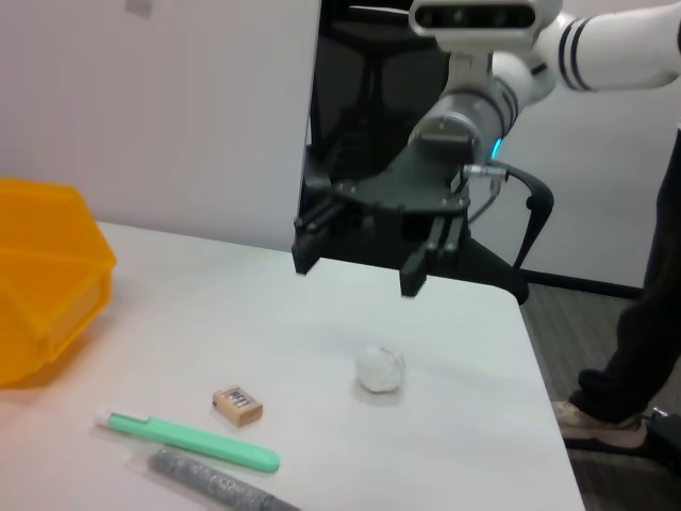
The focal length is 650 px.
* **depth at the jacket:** Not in frame
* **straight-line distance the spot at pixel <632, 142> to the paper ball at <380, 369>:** 2.36 meters
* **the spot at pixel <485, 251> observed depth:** 1.72 meters
